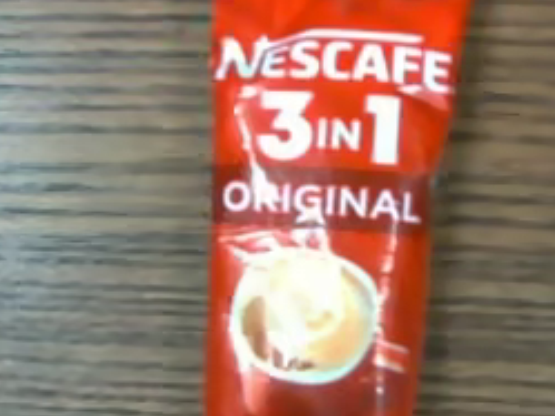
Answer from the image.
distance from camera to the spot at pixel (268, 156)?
The distance from the camera to the spot at pixel (268, 156) is 87 millimeters.
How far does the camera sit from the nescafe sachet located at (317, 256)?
The estimated depth of the nescafe sachet located at (317, 256) from the camera is 86 millimeters.
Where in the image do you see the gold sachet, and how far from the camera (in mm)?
The camera can't see the gold sachet from here.
